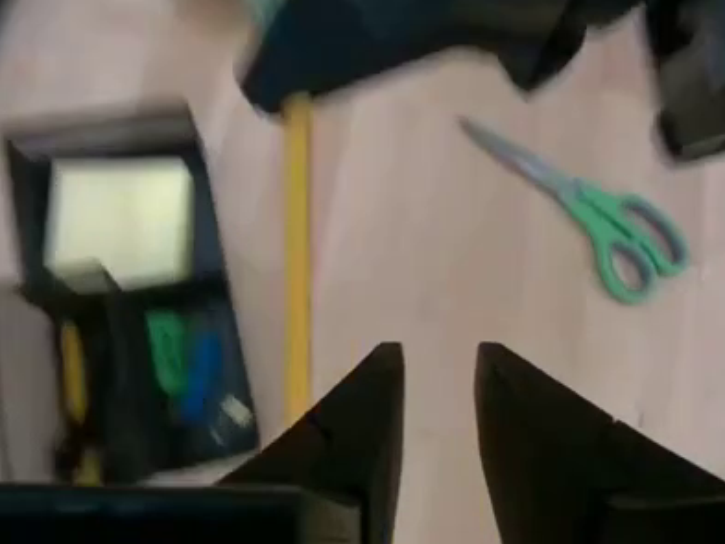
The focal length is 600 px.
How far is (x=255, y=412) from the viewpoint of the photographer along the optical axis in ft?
1.194

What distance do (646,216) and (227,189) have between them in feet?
0.995

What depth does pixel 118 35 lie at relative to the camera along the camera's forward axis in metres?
0.410

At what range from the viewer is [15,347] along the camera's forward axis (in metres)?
0.282

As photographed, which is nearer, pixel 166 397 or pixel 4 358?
pixel 4 358

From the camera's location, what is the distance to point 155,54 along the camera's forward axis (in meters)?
0.411

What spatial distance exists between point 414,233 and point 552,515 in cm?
34.7

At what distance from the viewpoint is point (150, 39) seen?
1.354 ft

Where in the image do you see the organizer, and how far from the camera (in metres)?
(111,342), 0.336 metres

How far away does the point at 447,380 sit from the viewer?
1.270 ft

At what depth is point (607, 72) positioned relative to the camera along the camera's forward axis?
0.468 metres

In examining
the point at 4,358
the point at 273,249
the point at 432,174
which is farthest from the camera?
the point at 432,174

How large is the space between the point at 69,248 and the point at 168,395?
0.106 metres

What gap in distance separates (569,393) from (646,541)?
3.3cm

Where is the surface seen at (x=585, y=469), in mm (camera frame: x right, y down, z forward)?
(23, 20, 60)

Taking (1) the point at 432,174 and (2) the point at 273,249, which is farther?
(1) the point at 432,174

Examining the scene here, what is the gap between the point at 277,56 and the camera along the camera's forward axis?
14.8 centimetres

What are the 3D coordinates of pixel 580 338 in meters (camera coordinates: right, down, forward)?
(0.151, 0.046, 0.408)
